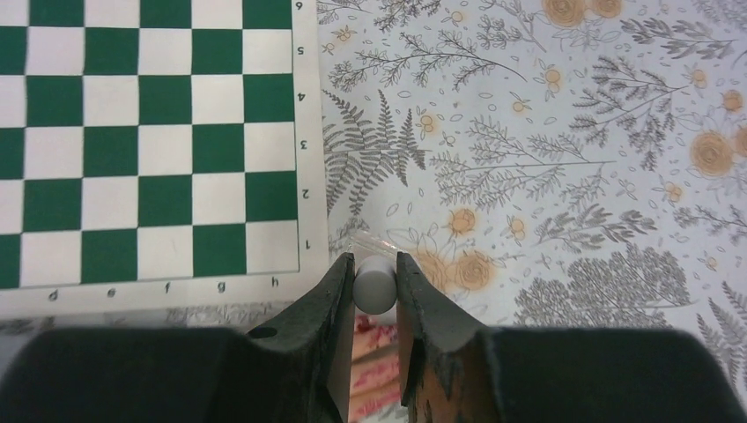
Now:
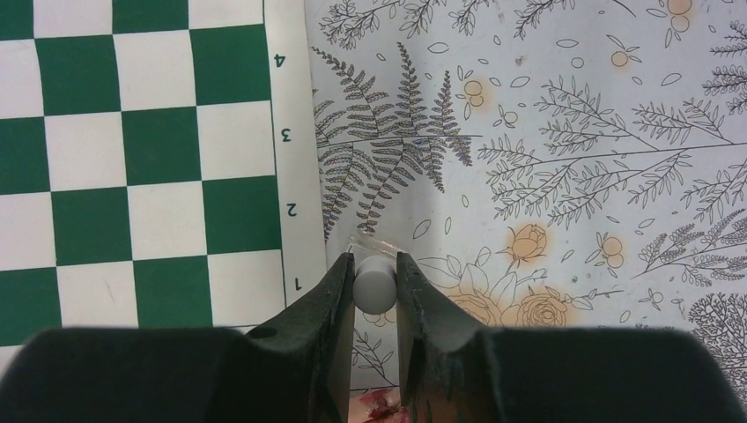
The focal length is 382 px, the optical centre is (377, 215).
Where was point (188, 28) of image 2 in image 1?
[241, 73]
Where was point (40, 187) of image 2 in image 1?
[130, 172]
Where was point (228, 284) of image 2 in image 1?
[259, 243]
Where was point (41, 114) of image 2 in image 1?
[137, 123]
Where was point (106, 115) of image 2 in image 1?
[181, 126]
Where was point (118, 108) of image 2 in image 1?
[190, 122]
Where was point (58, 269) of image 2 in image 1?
[138, 229]
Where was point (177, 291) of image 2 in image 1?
[223, 247]
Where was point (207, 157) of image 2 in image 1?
[249, 157]
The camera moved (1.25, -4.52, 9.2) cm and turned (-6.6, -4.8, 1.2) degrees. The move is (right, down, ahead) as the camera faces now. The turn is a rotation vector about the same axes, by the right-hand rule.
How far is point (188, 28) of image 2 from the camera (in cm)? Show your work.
Same point in image 1: (241, 73)
Lens distortion: small
Without the rotation = (241, 73) rotated by (6.6, 4.8, -1.2) degrees = (267, 28)
Disparity in x = 267 - 188 = 79 px
Pixels from centre = 267 - 377 = -110 px
Depth = (focal length * move right - pixels from centre * move ahead) / disparity = (382 * 1.25 - (-110) * 9.2) / 79 = (477.5 - (-1012)) / 79 = 1489.5 / 79 = 18.9 cm
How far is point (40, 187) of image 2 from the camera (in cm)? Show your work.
Same point in image 1: (130, 172)
Lens distortion: small
Without the rotation = (130, 172) rotated by (6.6, 4.8, -1.2) degrees = (168, 135)
Disparity in x = 168 - 40 = 128 px
Pixels from centre = 168 - 377 = -209 px
Depth = (focal length * move right - pixels from centre * move ahead) / disparity = (382 * 1.25 - (-209) * 9.2) / 128 = (477.5 - (-1922.8)) / 128 = 2400.3 / 128 = 18.8 cm
